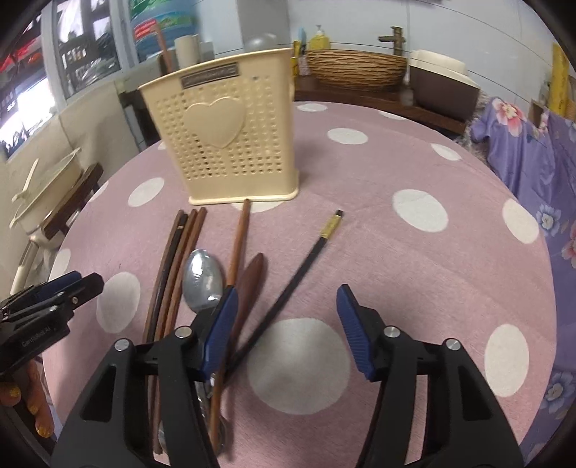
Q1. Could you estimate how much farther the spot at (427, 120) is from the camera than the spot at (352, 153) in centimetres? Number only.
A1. 19.2

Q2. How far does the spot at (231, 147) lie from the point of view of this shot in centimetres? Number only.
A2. 19.5

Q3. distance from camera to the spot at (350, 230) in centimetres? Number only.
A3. 20.4

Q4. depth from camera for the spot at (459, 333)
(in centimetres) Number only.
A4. 12.2

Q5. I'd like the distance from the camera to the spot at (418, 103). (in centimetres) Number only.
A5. 49.5

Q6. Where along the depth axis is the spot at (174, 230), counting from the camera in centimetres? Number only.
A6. 21.9

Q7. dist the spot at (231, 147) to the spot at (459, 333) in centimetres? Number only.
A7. 25.9

